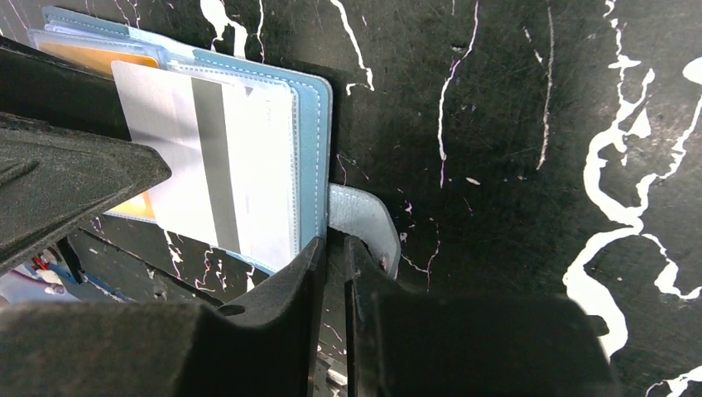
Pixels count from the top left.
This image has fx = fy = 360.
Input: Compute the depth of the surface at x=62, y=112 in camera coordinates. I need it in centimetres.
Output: Looks like 14.0 centimetres.
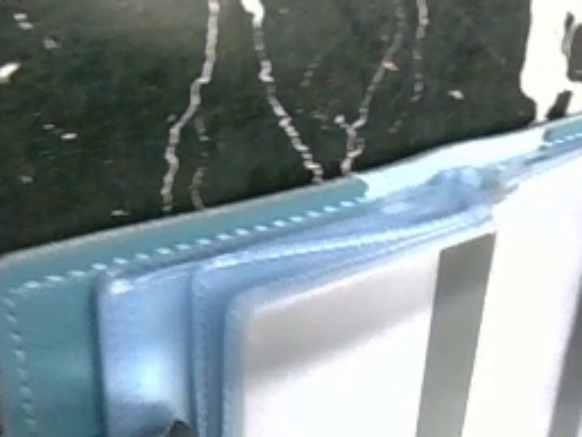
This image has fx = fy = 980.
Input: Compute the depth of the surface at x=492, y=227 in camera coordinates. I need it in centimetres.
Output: Looks like 17.5 centimetres.
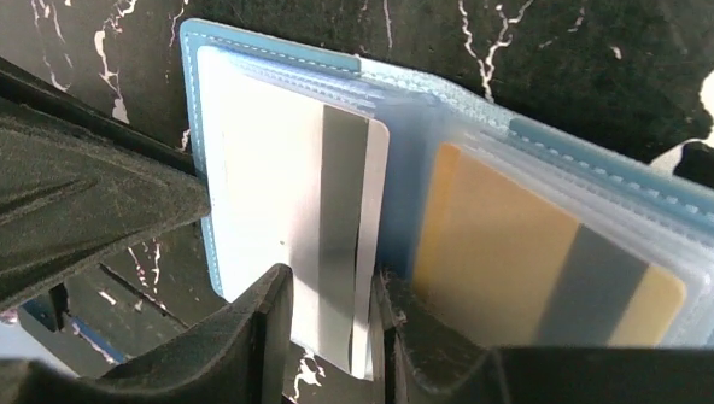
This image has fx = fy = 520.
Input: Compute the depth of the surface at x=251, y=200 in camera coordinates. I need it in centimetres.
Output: Looks like 15.3 centimetres.
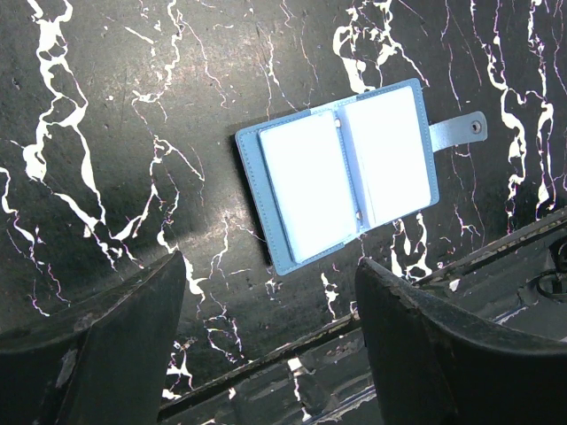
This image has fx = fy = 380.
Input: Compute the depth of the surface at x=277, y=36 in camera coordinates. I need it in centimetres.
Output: Looks like 25.8 centimetres.
